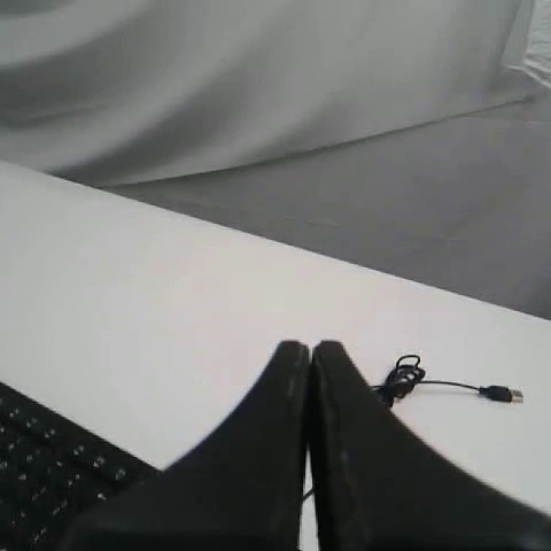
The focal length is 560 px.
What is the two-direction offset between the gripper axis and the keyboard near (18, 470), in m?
left: 0.187 m / down: 0.194 m

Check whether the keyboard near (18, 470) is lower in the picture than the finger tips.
yes

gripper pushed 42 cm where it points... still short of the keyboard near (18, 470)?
no

